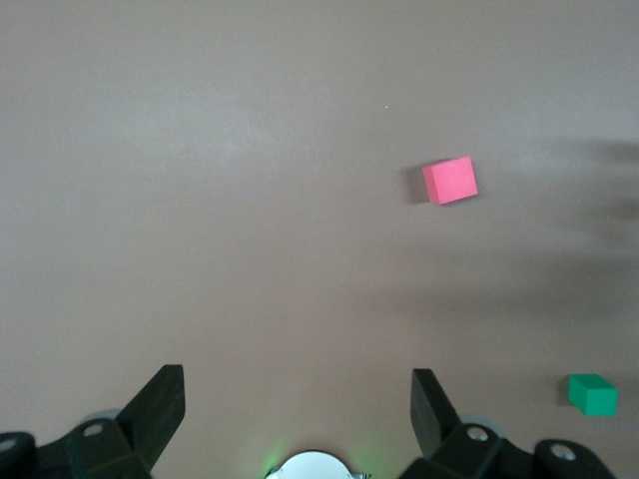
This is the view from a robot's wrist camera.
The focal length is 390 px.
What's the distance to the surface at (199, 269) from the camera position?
67.8cm.

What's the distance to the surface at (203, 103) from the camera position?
63.2cm.

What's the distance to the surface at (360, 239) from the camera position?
66.2cm.

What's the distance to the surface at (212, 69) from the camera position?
62.2cm.

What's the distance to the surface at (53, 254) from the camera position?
68.1cm.

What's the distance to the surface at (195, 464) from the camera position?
74.4cm.

